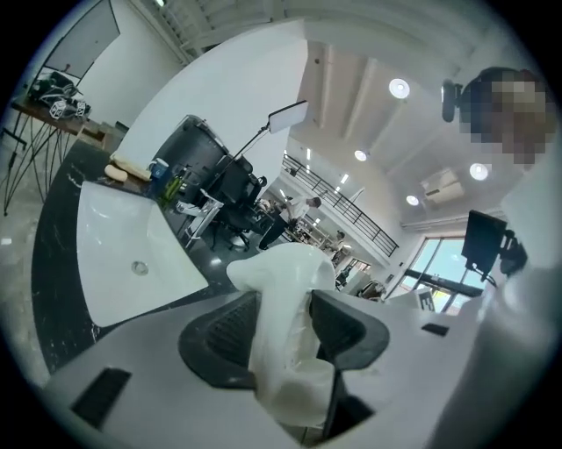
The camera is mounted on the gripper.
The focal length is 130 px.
Pixel (187, 260) and pixel (198, 248): which is further from the camera?
Answer: Pixel (198, 248).
Distance of pixel (295, 290) from the lens?
Answer: 0.3 ft.
Tell me the distance from the viewpoint to pixel (221, 188).
Answer: 5.0 ft.
Which of pixel (390, 166) and pixel (306, 202) is at the front, depth-wise?
Answer: Pixel (306, 202).
How far off is pixel (222, 157) from whoever took this picture?
Answer: 4.6 ft.
